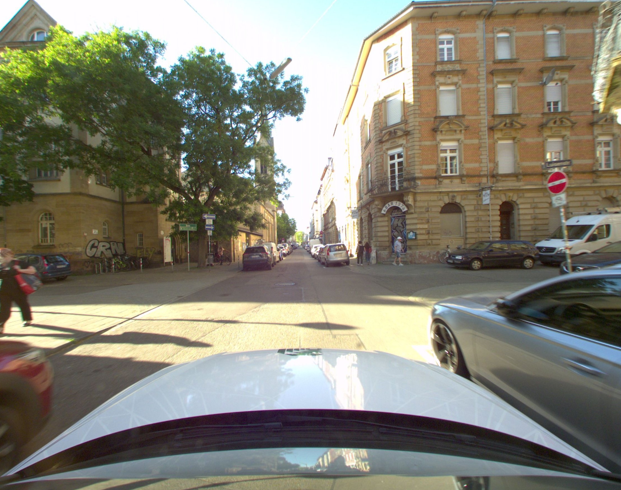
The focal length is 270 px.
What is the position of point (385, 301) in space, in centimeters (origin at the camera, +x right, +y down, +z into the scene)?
(194, 146, 714)

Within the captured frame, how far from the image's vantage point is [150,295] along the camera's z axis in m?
8.55

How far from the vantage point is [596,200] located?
1769 centimetres

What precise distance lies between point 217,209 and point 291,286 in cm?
1056

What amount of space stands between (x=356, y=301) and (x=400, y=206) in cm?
1201

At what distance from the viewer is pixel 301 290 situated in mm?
8941

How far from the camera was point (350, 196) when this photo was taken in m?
29.6

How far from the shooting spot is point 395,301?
280 inches

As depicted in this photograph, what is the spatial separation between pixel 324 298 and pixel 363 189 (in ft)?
56.6

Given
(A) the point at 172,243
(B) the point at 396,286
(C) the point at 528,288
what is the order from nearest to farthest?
(C) the point at 528,288 < (B) the point at 396,286 < (A) the point at 172,243

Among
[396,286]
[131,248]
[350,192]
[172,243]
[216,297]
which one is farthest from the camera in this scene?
[350,192]

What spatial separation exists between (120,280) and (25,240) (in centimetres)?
874

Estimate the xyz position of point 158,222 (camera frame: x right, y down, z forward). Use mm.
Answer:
(-11979, -1739, 20663)

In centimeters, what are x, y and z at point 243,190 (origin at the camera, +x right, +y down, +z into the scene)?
(-390, -313, 1557)

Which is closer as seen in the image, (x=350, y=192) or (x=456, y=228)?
(x=456, y=228)

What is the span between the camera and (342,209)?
36.3 metres

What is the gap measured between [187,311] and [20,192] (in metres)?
17.2

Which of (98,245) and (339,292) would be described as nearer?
(339,292)

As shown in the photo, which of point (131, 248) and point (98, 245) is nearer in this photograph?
point (98, 245)

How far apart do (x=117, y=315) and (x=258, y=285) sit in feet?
15.6

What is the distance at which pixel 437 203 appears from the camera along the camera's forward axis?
56.4 ft

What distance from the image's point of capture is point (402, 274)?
13.1 metres

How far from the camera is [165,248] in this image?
821 inches
